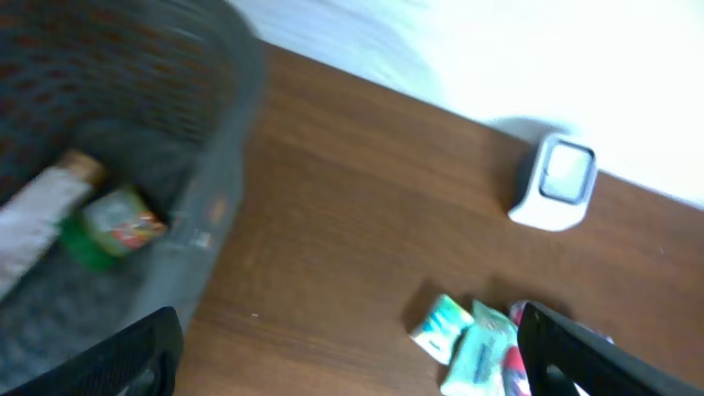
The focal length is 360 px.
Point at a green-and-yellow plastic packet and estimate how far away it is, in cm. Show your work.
Position in the image: (436, 334)
Edges: (427, 351), (461, 306)
Span in the image = √((461 - 427)² + (351 - 306)²) = 56 px
True span ≈ 7.3 cm
Distance = focal length × true span / span in the image = 360 × 7.3 / 56 = 46.9 cm
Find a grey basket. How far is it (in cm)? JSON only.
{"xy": [145, 62], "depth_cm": 31.6}
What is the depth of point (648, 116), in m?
0.467
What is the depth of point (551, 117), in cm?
52.8
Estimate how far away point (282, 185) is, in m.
0.512
